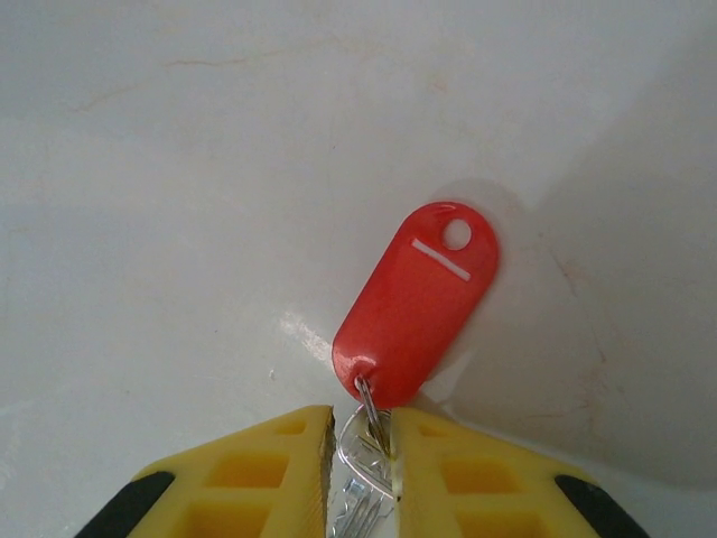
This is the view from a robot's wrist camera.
Question: What are the camera-frame x, y, z coordinates of the oval red plastic tag, in millimetres? The axes are x right, y up, z backward.
Answer: (13, -7, -93)

Question: Tell me the coordinates of the small silver key in the camera's frame of reference, where the axes are x right, y up, z backward, in millimetres.
Answer: (2, -45, -102)

